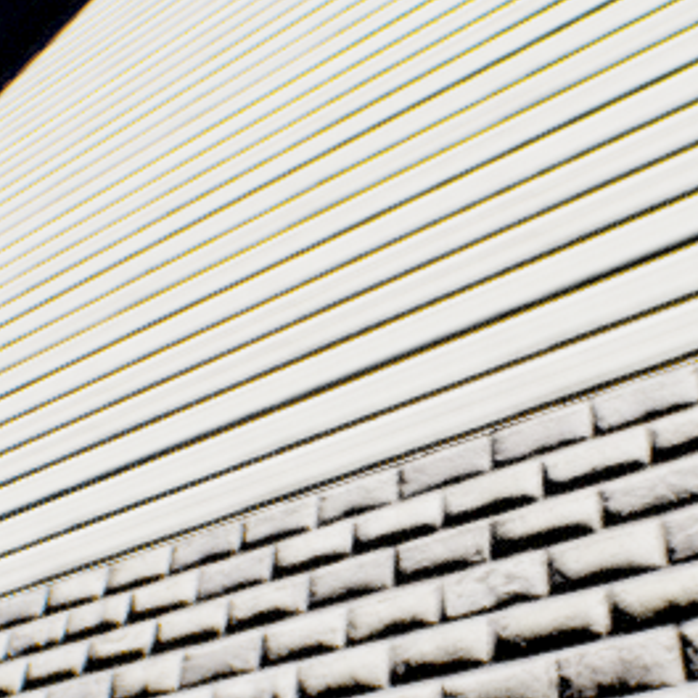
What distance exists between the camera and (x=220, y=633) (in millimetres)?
2131

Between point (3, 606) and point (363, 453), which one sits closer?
point (363, 453)

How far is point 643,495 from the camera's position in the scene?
63.8 inches

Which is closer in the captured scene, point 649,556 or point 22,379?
point 649,556

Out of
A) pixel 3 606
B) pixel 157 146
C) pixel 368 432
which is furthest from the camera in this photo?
pixel 157 146

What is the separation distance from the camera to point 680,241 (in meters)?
1.98

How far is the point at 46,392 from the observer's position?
3533 mm

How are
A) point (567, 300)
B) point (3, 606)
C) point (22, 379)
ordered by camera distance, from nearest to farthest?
1. point (567, 300)
2. point (3, 606)
3. point (22, 379)

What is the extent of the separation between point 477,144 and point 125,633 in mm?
1791

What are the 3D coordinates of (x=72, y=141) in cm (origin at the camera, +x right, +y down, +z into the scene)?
(-142, -105, 515)

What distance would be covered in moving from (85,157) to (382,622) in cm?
367

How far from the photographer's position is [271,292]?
2.98 metres

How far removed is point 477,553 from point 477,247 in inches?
38.9

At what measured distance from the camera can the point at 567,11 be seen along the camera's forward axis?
2.92m

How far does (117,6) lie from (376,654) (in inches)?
215

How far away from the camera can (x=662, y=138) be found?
2.25m

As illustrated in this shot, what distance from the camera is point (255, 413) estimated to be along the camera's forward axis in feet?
8.57

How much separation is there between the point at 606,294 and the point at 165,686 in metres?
1.47

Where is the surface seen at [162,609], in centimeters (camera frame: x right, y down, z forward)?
(-49, 71, 233)

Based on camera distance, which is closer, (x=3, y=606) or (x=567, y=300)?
(x=567, y=300)

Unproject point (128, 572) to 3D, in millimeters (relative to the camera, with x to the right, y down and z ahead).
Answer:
(-621, 660, 2521)

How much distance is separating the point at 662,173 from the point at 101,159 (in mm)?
3251

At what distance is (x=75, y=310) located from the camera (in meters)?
3.82
